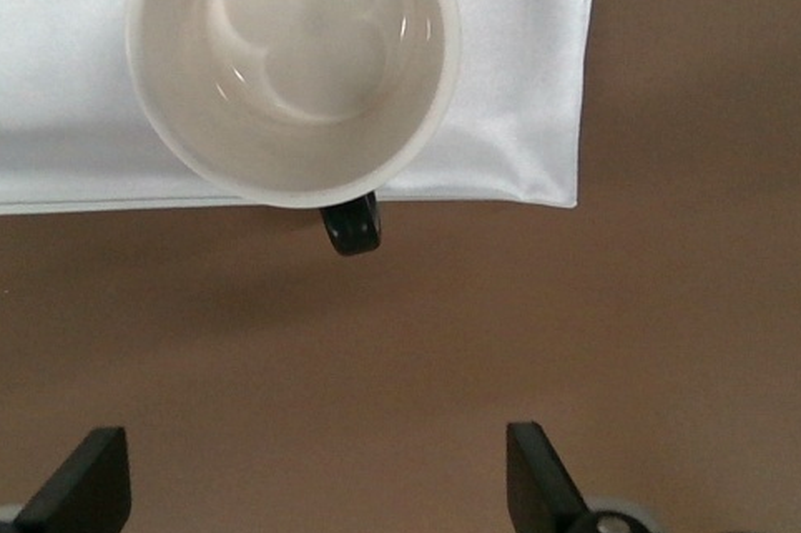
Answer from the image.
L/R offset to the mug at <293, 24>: left 15 mm
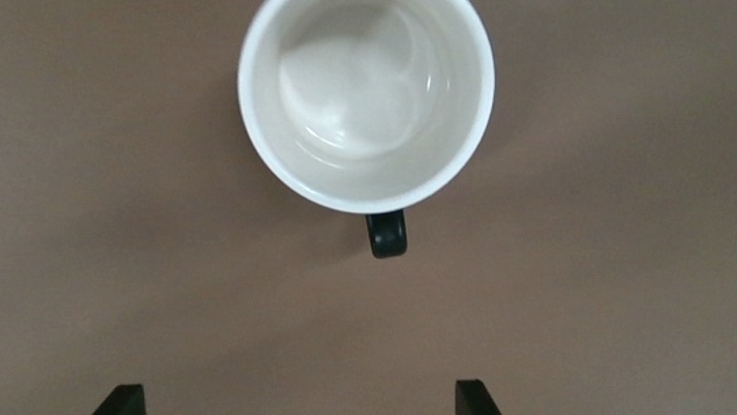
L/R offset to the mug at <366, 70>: right 26 mm
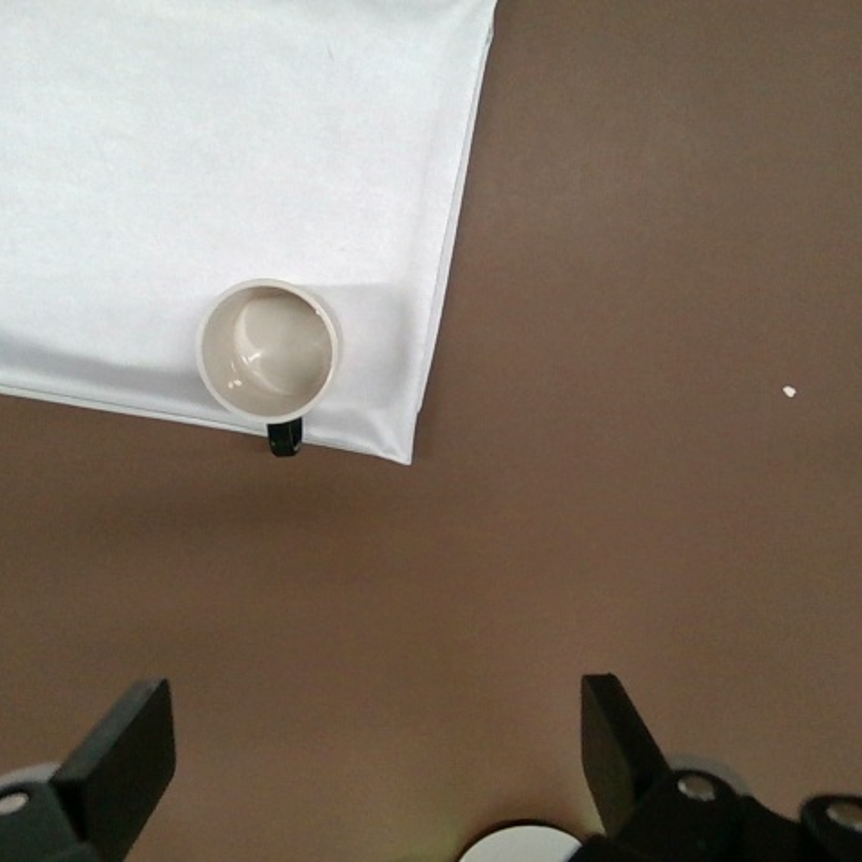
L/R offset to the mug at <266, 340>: left 107 mm
